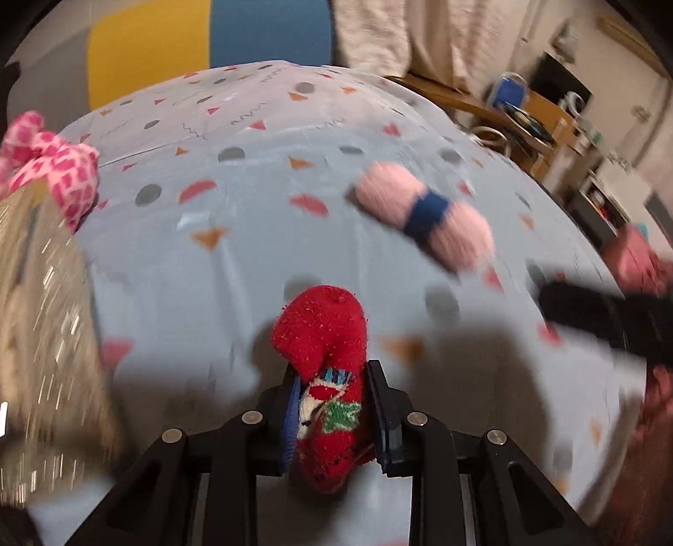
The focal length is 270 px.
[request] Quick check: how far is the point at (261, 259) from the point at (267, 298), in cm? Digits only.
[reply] 3.3
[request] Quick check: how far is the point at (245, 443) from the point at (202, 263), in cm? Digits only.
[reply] 14.6
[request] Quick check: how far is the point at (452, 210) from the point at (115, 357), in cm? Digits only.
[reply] 26.3
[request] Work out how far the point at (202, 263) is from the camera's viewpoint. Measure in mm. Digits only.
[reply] 174
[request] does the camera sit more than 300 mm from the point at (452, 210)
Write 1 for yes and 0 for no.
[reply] 0
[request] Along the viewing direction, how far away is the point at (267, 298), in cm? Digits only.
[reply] 16.6
